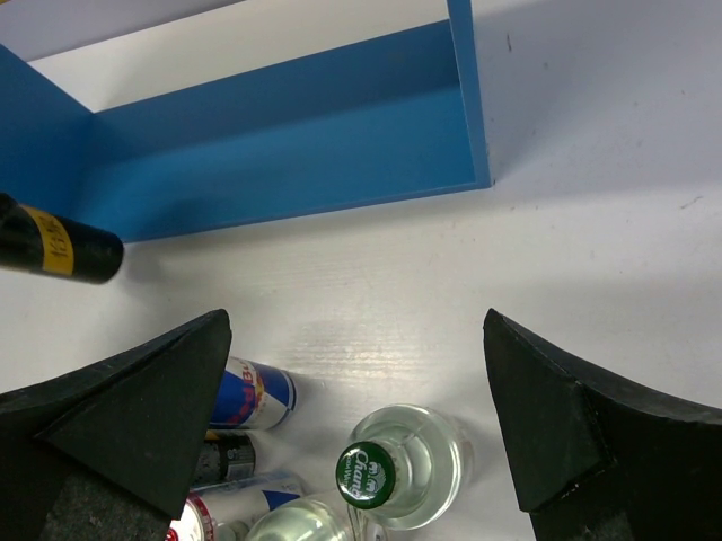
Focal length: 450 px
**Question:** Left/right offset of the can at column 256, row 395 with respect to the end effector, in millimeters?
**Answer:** 78 mm to the left

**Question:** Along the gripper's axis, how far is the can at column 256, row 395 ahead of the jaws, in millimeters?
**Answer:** 55 mm

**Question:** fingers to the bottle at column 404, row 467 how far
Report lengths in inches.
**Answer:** 3.4 in

